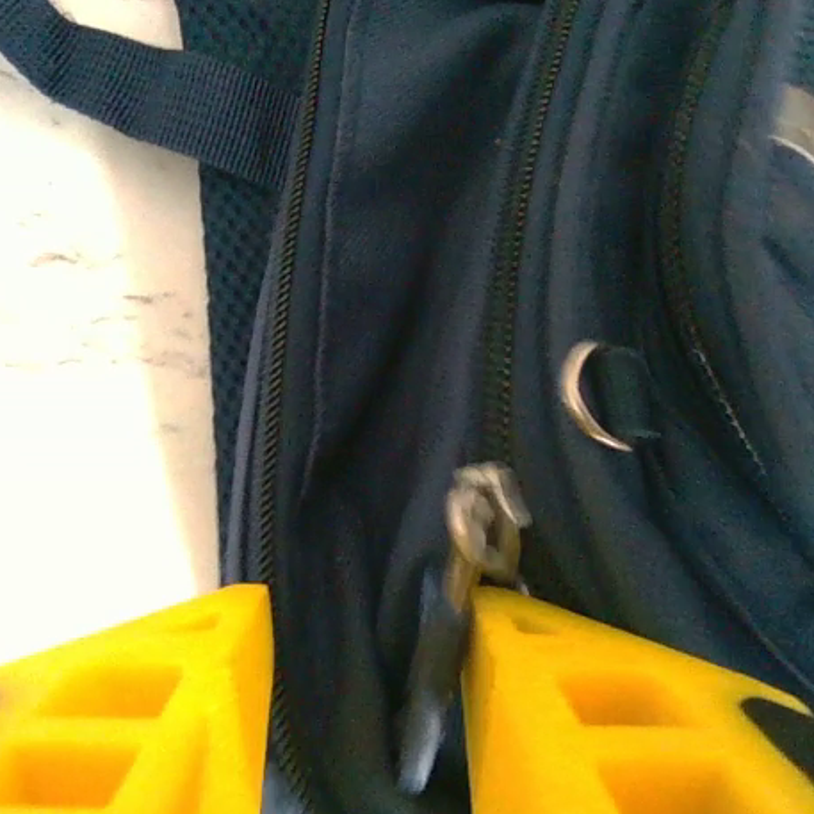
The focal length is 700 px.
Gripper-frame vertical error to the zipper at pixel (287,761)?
Down: 16 millimeters
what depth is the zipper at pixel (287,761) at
Approximately 95 millimeters
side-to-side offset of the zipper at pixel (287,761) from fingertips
Left: 11 millimeters
